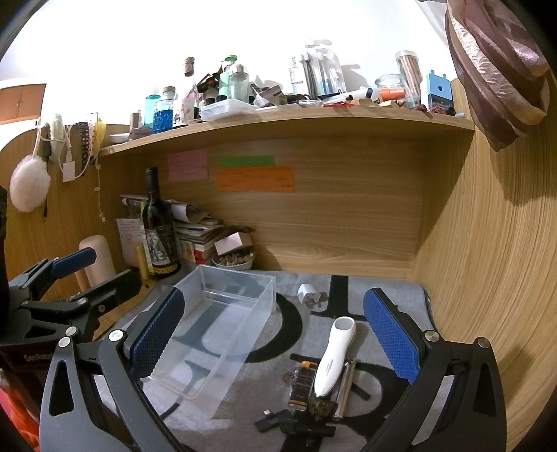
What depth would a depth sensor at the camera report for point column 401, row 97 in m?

0.228

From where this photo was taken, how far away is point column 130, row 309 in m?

0.367

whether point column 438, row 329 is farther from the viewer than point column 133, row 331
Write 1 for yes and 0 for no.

1

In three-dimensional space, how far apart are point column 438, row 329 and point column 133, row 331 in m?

0.430

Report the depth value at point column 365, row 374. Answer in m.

0.234

